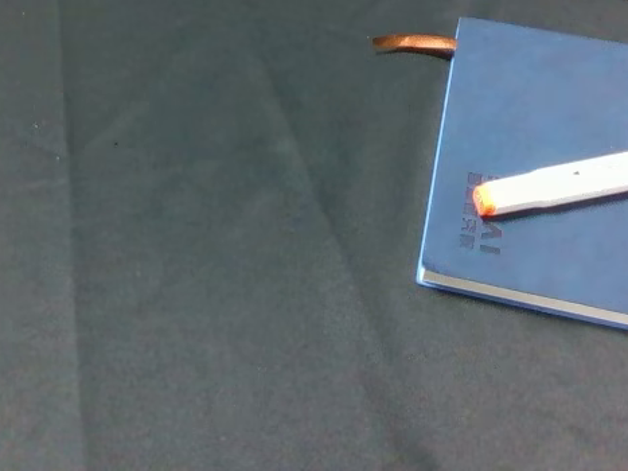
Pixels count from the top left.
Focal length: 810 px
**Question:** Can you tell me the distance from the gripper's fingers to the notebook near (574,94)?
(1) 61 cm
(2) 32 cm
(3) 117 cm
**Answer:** (2) 32 cm

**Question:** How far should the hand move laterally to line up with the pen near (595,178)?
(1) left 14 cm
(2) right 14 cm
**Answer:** (2) right 14 cm

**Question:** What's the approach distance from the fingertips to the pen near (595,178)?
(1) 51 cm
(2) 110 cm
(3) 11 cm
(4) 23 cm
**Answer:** (4) 23 cm

